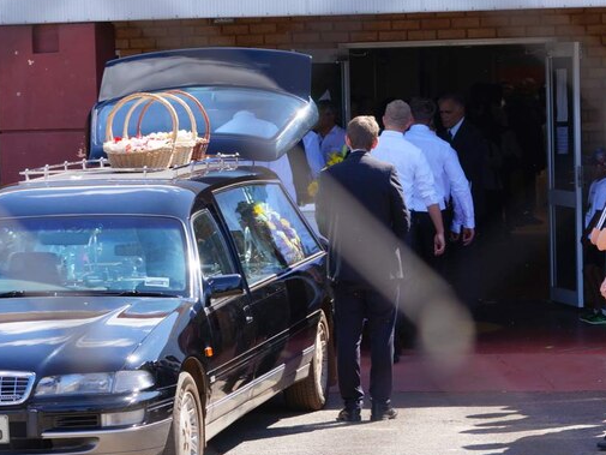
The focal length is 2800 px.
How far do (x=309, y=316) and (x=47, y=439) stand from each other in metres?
4.88

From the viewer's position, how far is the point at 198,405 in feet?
43.6

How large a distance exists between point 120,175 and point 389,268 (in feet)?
6.03

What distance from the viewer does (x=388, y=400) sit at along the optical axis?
667 inches

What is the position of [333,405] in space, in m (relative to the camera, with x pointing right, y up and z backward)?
(0.20, -1.16, -18.19)

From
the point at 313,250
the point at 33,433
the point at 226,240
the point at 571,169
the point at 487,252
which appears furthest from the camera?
the point at 487,252

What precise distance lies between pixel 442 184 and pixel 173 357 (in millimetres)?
8522

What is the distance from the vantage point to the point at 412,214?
20.4m

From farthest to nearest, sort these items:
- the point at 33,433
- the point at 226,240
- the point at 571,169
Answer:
the point at 571,169 → the point at 226,240 → the point at 33,433

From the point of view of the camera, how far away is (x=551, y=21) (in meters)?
26.7

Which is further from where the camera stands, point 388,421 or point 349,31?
point 349,31

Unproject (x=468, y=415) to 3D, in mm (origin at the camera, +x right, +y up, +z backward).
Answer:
(1018, -1158, -17202)

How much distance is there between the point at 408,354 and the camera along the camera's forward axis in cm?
2124

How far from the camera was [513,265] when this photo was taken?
96.4 feet

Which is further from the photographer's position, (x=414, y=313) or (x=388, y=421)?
(x=414, y=313)

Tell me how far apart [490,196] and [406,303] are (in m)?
3.42

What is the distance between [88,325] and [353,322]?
13.5 ft

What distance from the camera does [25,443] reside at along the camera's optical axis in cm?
1226

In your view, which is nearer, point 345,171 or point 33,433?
point 33,433

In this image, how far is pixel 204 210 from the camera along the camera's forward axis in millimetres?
14976

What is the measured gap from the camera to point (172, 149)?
1692 cm

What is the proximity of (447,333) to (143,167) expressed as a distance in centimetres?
693

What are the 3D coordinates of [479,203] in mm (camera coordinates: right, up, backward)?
(1535, 209, -24366)
